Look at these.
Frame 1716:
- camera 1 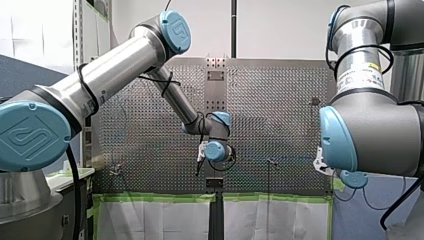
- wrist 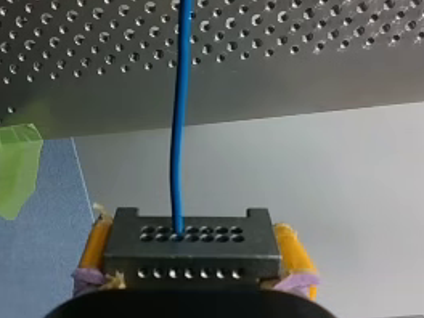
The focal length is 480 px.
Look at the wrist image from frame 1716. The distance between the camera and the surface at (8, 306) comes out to 617 mm.
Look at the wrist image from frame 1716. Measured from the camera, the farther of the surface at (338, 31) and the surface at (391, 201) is the surface at (391, 201).
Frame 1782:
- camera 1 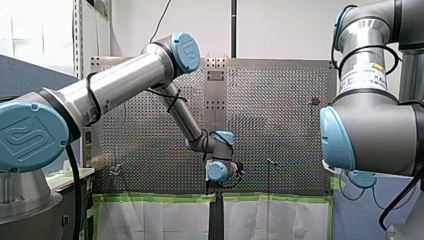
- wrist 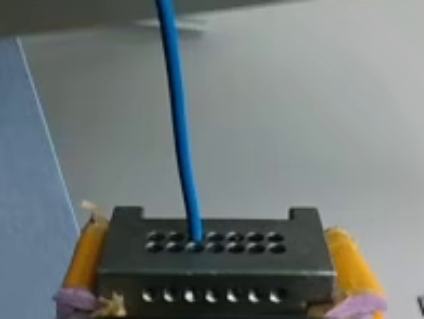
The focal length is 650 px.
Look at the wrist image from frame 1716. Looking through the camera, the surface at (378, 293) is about 793 mm away.
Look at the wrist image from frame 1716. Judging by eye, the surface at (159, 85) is 417 mm from the camera.
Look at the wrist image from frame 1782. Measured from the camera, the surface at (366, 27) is 631 mm away.
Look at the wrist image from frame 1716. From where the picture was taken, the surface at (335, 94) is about 434 mm away.
